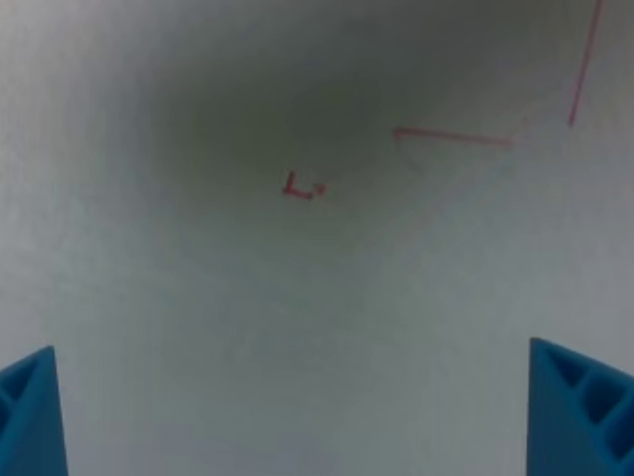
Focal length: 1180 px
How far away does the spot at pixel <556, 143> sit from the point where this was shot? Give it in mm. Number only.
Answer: 343
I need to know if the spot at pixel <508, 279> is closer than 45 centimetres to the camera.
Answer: Yes
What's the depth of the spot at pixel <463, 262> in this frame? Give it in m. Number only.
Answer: 0.357
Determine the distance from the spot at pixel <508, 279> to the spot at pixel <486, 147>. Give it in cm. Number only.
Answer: 4.3
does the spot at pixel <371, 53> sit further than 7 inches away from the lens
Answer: Yes
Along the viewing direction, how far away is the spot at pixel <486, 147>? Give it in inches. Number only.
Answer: 13.5
